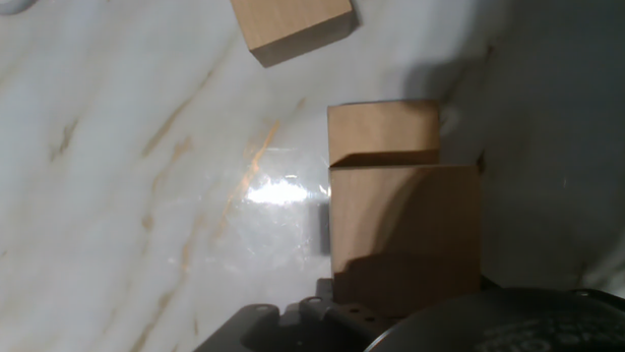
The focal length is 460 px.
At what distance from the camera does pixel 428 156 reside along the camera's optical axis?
0.777ft

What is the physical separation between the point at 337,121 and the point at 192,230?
0.132 m

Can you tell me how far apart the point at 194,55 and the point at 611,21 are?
0.265 metres

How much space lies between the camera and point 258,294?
0.306 meters

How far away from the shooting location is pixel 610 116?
290mm

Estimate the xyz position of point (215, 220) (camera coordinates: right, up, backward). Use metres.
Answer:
(-0.064, -0.029, -0.305)

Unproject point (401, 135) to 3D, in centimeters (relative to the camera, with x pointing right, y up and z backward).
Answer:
(4.6, 2.1, -23.7)

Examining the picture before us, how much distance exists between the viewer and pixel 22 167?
0.310 metres

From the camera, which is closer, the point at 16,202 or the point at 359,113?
the point at 359,113

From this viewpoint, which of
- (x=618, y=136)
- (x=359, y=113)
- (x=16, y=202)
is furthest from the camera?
(x=16, y=202)

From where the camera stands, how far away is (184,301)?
0.309m

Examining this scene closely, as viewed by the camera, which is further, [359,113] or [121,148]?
[121,148]

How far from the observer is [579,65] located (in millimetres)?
289

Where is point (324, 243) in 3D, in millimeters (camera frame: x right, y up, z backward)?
(8, -45, -303)

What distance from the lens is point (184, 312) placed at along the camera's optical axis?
30.9 cm

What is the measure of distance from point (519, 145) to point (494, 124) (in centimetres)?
2.1

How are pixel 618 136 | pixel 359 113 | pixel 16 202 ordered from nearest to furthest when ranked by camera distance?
pixel 359 113 → pixel 618 136 → pixel 16 202

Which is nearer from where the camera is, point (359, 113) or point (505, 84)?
point (359, 113)

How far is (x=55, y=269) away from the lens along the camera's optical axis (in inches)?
12.28

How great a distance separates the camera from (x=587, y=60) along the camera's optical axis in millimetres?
289

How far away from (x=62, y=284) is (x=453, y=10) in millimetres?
313

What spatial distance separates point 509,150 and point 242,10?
0.185 metres

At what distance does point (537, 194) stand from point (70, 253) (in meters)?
0.309
